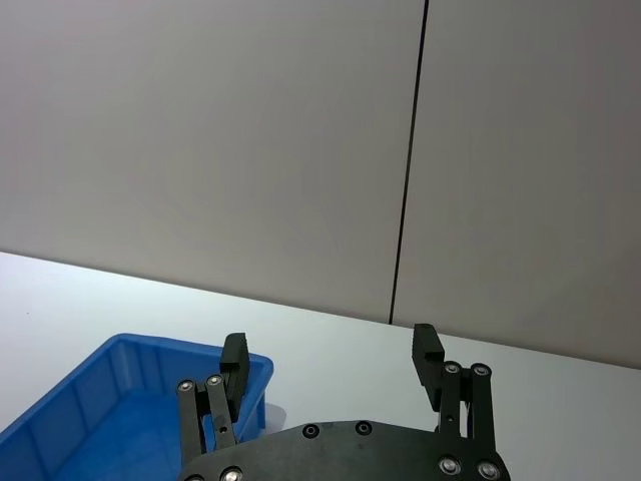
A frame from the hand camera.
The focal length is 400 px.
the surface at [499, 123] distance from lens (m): 0.440
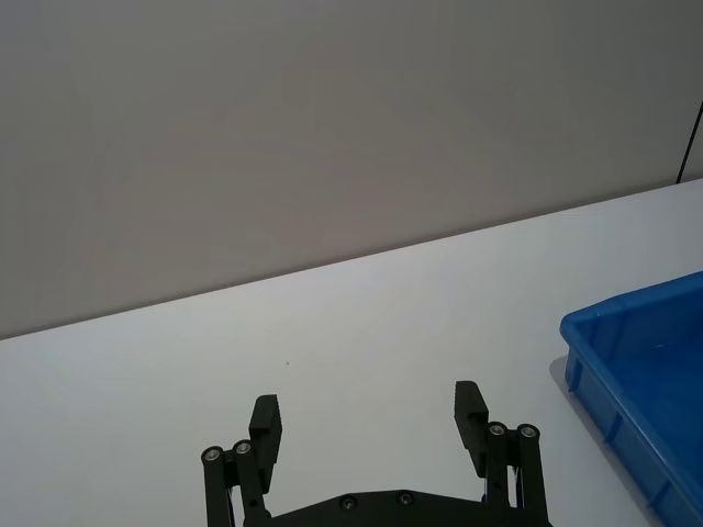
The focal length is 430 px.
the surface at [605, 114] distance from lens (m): 0.468
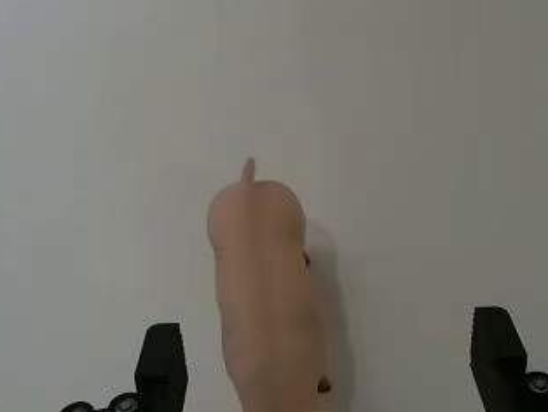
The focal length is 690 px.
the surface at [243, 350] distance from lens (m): 0.189
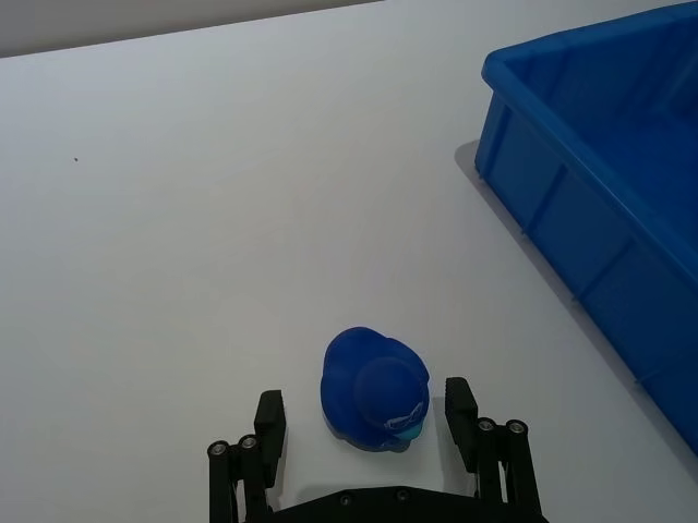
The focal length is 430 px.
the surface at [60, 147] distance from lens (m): 0.278
